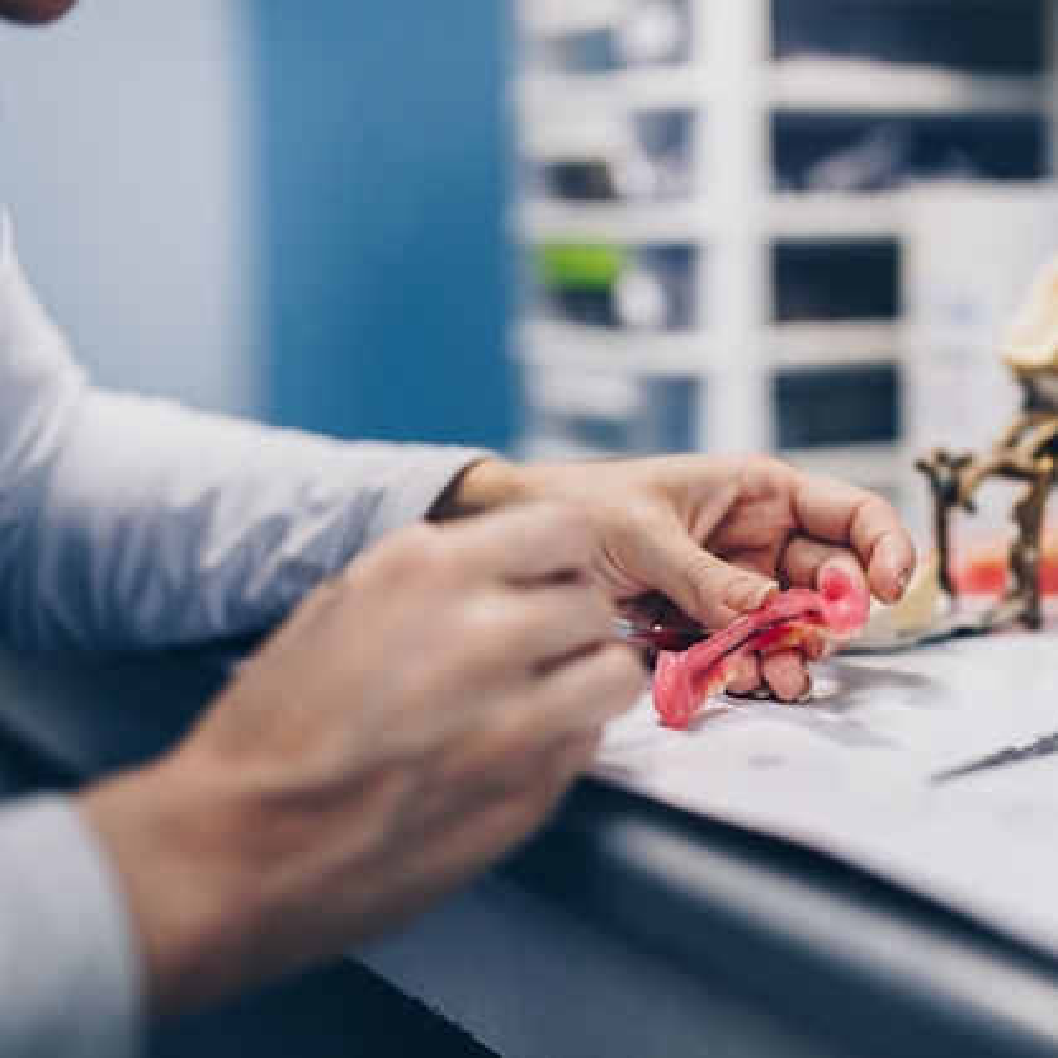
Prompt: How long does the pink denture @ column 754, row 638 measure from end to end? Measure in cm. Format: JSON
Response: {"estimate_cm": 7.8}

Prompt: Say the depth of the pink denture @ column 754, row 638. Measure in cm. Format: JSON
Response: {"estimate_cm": 95.9}

